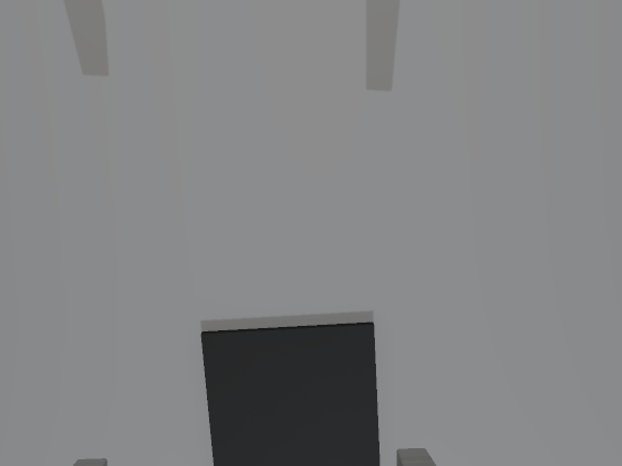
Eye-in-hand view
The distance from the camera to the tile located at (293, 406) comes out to 212 millimetres.
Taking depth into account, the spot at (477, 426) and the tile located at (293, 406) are 71 millimetres apart.
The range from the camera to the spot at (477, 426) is 217 millimetres.
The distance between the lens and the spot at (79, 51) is 191 millimetres.
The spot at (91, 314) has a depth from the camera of 209 millimetres.
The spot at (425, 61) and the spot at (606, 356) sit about 128 millimetres from each other.
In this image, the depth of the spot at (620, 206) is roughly 202 millimetres.
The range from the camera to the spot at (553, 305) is 208 millimetres.
